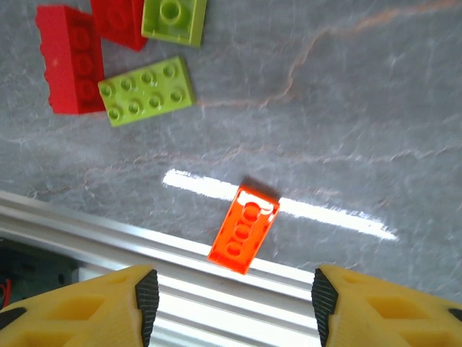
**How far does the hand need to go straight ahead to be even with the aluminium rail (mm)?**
101 mm

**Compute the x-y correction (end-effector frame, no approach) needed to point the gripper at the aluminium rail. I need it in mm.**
19 mm to the left / 140 mm down

